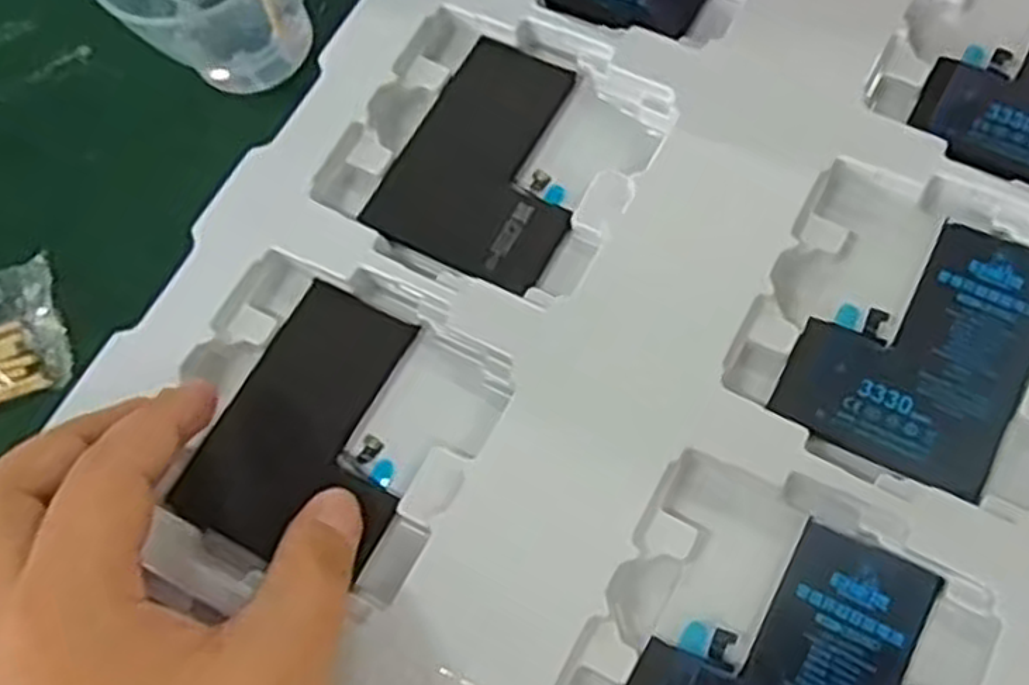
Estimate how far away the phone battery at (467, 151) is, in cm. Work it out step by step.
Endpoints: (556, 66), (439, 263)
Physical span: about 7.3 cm
Apparent span = sqrt((556 - 439)^2 + (263 - 66)^2) = 229 px
Focal length: about 940 px
Depth = focal length * physical span / apparent span = 940 * 7.3 / 229 = 30.0 cm
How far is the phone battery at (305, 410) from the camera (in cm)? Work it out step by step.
Endpoints: (392, 315), (249, 554)
Physical span: about 8.0 cm
Apparent span = sqrt((392 - 249)^2 + (554 - 315)^2) = 279 px
Depth = focal length * physical span / apparent span = 940 * 8.0 / 279 = 27.0 cm
